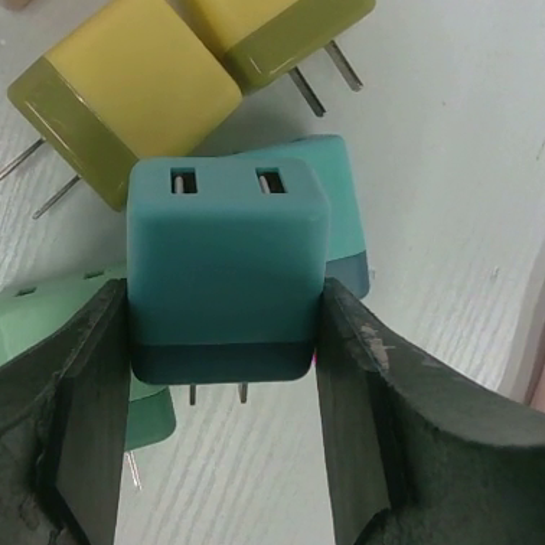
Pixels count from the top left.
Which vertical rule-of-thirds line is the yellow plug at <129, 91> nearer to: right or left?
left

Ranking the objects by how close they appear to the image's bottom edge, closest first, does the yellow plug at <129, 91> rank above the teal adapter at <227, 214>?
no

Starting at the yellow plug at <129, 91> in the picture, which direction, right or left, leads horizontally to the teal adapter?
right

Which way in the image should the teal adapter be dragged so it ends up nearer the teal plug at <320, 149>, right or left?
right

